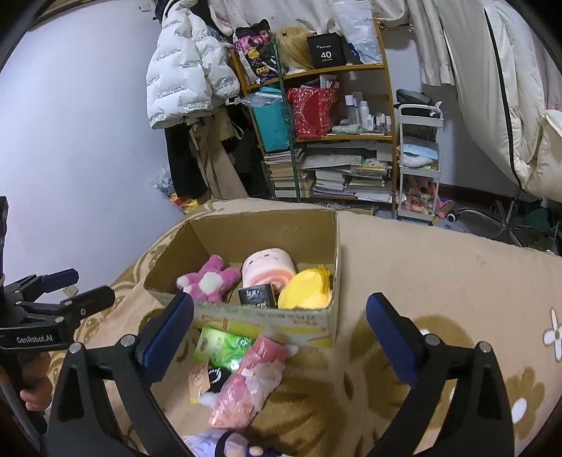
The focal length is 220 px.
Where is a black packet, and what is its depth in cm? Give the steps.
Location: (256, 297)
Opposite edges: (239, 300), (274, 295)
Apparent size = sqrt((274 - 239)^2 + (300 - 295)^2) = 35 px
Physical size: about 4.7 cm
Depth = focal length * physical size / apparent size = 220 * 4.7 / 35 = 29.5 cm
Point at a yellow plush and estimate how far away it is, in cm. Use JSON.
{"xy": [305, 289], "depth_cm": 24.4}
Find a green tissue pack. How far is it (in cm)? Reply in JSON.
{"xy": [224, 346], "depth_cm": 24.4}
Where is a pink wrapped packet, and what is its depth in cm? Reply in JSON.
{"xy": [242, 390], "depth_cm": 19.1}
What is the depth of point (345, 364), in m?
0.221
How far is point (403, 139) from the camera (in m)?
0.821
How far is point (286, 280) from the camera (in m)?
0.295
